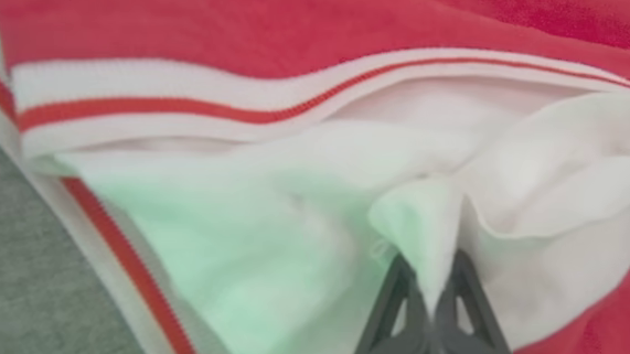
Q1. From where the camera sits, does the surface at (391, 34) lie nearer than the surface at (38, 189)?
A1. No.

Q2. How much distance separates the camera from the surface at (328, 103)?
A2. Roughly 14.5 cm.

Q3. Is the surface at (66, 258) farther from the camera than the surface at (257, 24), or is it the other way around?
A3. The surface at (257, 24).

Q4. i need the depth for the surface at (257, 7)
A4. Roughly 15.2 cm.

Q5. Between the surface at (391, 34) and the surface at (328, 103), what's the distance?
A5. Roughly 3.4 cm.

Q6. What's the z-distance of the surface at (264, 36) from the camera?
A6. Roughly 14.9 cm.

